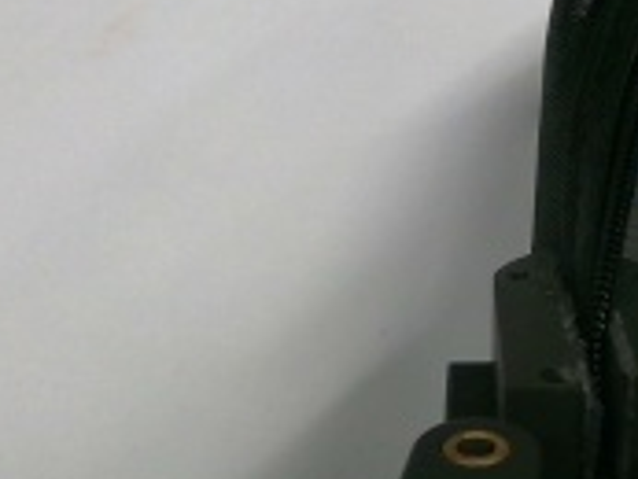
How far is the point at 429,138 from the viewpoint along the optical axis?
0.198m

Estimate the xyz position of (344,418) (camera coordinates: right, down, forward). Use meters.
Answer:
(0.006, 0.037, 0.166)

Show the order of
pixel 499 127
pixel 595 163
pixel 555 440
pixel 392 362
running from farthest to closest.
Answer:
pixel 499 127 → pixel 392 362 → pixel 595 163 → pixel 555 440

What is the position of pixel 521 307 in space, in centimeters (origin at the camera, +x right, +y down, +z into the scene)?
(2.4, 0.8, 9.3)

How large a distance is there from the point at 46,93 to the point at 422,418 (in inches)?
4.88

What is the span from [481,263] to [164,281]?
70mm

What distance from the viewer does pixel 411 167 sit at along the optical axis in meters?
0.195

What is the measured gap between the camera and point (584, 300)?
0.300 feet

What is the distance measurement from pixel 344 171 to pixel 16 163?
0.249ft

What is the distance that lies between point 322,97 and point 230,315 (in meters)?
0.062

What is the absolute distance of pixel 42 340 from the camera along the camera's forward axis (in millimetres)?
184

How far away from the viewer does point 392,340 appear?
17.4 cm

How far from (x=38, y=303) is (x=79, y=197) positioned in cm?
2.7

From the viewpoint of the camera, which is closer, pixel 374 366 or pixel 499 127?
pixel 374 366

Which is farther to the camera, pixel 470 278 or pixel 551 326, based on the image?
pixel 470 278

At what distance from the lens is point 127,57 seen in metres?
0.220

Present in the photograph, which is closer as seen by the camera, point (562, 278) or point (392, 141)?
point (562, 278)

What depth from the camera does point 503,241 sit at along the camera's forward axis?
0.182 metres

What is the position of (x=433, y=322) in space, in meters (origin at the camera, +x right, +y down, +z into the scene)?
(0.025, 0.018, 0.174)

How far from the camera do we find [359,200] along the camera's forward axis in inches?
7.56

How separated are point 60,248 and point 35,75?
0.169 ft

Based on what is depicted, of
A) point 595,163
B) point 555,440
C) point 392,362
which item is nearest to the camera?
point 555,440

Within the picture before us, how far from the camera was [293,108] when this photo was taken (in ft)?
0.680
